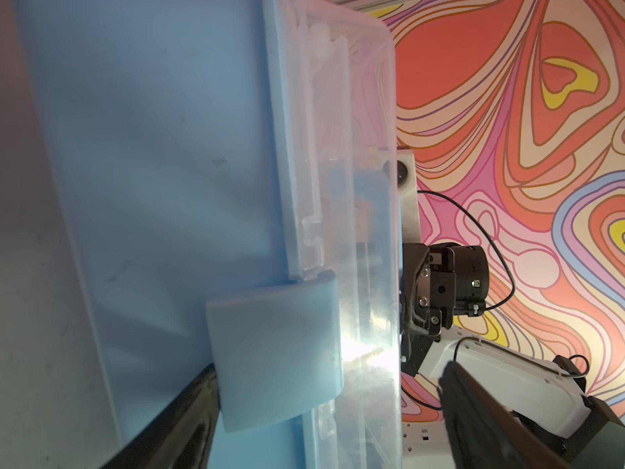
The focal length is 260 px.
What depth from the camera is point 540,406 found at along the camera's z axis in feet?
0.94

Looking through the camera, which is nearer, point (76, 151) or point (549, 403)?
point (76, 151)

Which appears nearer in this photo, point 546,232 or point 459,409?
point 459,409

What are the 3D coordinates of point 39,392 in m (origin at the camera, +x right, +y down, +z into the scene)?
(-0.138, 0.075, 0.145)

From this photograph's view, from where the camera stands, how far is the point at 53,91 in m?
0.08

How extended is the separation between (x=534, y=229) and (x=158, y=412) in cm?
70.7

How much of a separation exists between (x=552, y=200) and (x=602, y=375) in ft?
1.27

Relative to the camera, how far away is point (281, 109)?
0.09 metres

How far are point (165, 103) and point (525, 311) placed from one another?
2.478ft

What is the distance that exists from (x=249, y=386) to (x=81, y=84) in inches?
3.91

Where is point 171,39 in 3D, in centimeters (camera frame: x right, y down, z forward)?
(-4.1, -5.4, 8.0)

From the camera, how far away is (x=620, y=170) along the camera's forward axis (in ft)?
1.58

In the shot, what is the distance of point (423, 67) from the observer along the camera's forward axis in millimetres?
564

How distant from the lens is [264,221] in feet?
0.31

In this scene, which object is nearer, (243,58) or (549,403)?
(243,58)

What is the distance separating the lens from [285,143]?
9.0 cm

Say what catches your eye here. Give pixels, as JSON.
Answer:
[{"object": "clear lid", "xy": [363, 228]}]

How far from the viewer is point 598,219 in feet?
1.65
